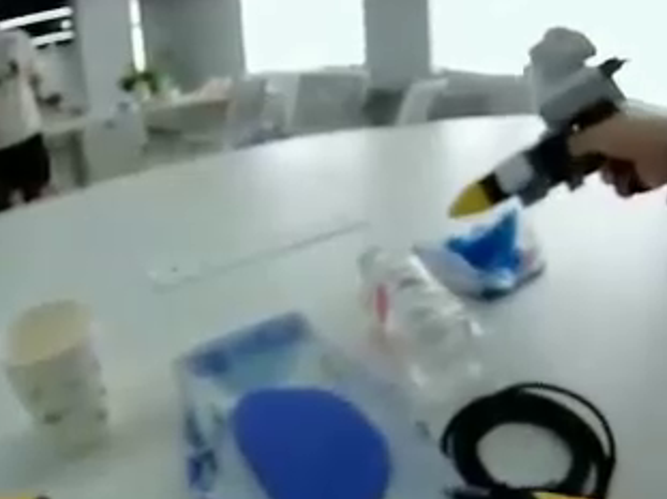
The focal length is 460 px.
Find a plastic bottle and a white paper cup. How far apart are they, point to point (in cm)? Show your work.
Plastic bottle: pixel (430, 333), depth ≈ 30.1 cm
White paper cup: pixel (48, 358), depth ≈ 22.5 cm
Offset across the image ≈ 22.9 cm
Depth offset = 30.1 - 22.5 = 7.6 cm
Distance = √(offset across the image² + depth offset²) = √(22.9² + 7.6²) = 24.1 cm
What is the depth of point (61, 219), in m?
0.725
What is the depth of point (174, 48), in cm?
508.6
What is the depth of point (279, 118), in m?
2.405
